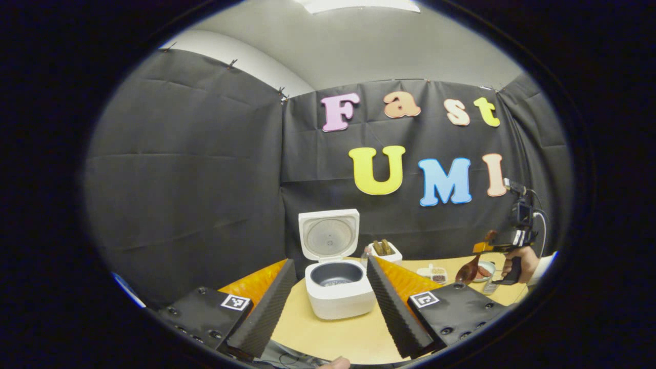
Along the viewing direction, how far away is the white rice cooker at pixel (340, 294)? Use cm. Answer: 39.8 cm
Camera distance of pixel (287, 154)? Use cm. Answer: 124.5 cm
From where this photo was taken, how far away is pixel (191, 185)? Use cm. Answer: 57.7 cm
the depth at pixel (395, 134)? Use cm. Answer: 96.4 cm
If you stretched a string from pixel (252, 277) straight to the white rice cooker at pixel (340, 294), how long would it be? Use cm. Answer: 42.6 cm
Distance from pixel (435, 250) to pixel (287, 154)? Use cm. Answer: 134.9 cm
